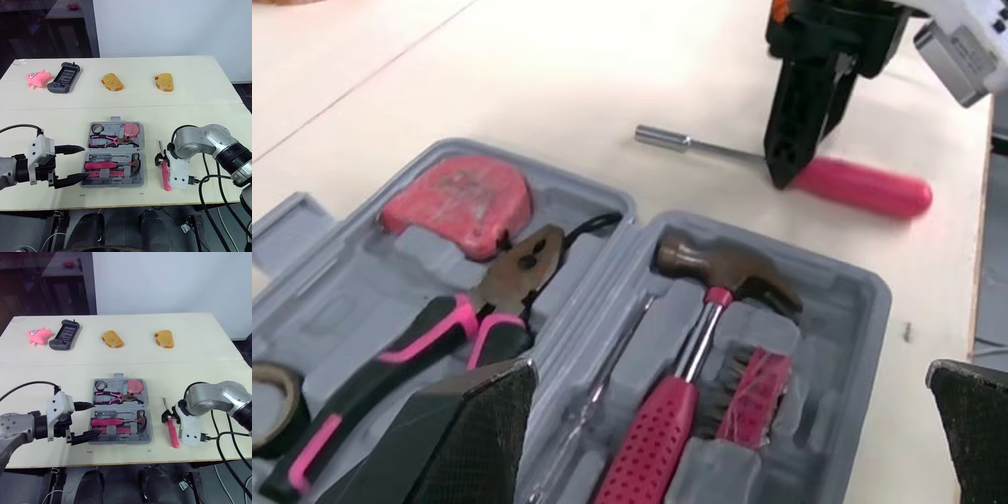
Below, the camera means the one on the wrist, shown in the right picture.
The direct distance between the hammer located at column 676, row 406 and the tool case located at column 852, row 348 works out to 87 mm.
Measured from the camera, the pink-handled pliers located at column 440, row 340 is 236 mm away.
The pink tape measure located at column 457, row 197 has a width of 62 mm.
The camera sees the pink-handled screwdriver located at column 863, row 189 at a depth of 322 mm.
